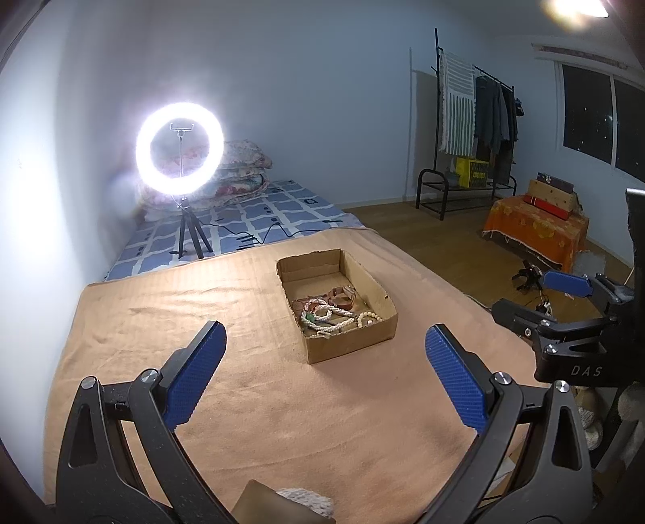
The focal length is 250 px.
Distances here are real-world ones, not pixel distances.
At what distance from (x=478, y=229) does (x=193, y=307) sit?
6.558 feet

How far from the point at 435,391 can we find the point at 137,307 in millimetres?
661

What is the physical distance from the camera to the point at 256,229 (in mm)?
941

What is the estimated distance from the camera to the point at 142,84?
1.021 metres

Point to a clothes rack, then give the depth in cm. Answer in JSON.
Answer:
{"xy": [476, 121], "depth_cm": 178.5}

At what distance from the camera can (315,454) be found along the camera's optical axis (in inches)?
9.63

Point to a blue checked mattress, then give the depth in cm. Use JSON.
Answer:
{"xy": [258, 218], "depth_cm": 104.7}

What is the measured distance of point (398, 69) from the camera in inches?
67.24

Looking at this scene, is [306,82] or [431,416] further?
[306,82]

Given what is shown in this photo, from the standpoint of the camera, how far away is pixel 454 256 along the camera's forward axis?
4.518 feet

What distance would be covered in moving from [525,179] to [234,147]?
317.3cm

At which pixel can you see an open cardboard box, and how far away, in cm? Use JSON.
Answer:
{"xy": [355, 345], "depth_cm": 39.2}

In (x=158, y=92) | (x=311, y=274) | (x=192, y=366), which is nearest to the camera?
(x=192, y=366)

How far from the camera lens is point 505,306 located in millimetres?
134

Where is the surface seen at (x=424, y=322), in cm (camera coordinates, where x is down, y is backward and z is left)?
(13.7, -46.0, -20.5)

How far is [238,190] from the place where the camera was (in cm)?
123.2

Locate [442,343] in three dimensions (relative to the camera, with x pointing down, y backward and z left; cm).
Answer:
(3.9, -9.5, -5.2)

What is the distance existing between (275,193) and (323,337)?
1207 mm

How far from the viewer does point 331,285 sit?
571mm

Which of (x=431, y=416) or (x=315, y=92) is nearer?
(x=431, y=416)

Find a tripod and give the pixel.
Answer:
(179,153)
